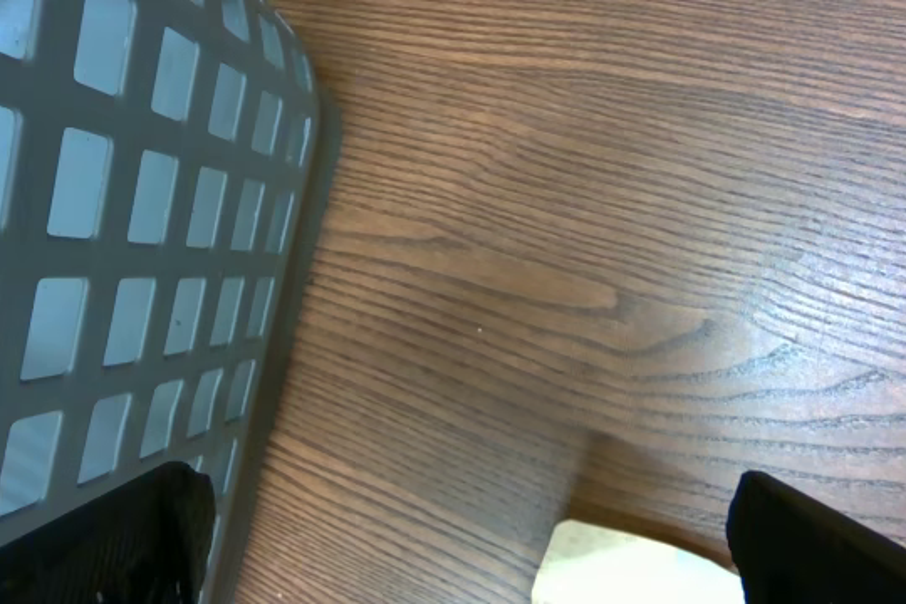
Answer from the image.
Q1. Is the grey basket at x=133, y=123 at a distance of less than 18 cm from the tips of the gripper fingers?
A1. Yep.

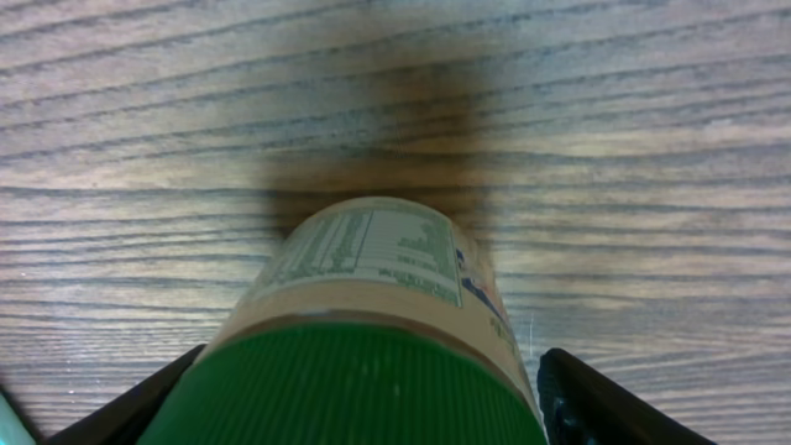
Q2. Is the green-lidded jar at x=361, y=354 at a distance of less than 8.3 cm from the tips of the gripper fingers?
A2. Yep.

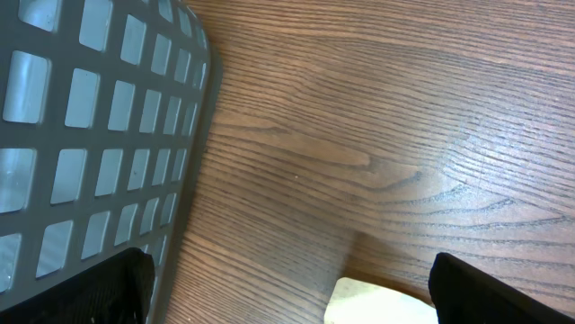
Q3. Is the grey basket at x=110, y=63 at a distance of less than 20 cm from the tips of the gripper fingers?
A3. Yep.

